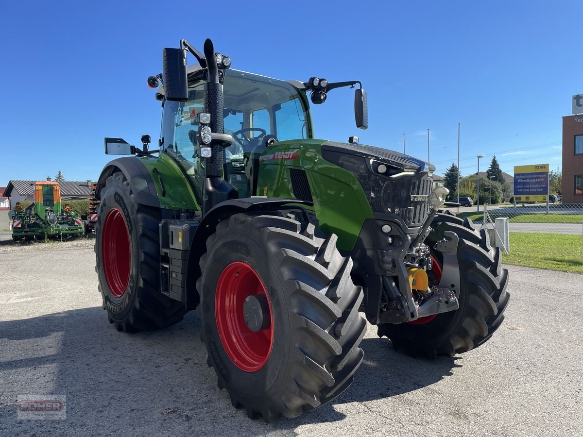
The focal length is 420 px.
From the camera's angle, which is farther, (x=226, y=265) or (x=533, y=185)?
(x=533, y=185)

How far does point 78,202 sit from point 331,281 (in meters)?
39.9

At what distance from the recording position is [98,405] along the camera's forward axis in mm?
2916

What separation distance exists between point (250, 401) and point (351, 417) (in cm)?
67

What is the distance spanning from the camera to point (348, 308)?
2492 mm

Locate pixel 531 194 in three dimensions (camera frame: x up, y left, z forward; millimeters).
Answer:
(1527, -15258, 26891)

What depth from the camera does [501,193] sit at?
59188 mm

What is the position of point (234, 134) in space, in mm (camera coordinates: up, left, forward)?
(806, 549, 4074)

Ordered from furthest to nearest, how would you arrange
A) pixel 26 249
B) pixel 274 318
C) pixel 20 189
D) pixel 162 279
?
pixel 20 189
pixel 26 249
pixel 162 279
pixel 274 318

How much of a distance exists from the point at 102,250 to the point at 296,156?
307 cm

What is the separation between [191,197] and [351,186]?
1916 millimetres

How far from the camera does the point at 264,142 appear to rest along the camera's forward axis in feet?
13.5

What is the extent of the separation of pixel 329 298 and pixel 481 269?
5.03 ft

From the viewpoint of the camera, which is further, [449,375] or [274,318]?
[449,375]

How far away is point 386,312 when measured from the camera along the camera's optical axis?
10.0 feet

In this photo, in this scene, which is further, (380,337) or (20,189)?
(20,189)

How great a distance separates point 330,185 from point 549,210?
30247 millimetres

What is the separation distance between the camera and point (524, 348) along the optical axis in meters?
4.07

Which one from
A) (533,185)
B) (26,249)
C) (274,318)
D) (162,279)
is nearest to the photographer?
(274,318)

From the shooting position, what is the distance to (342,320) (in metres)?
2.43

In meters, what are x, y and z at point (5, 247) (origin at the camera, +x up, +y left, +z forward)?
(-0.96, 9.38, 13.89)

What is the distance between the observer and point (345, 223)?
3107 mm

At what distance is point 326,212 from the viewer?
319 centimetres
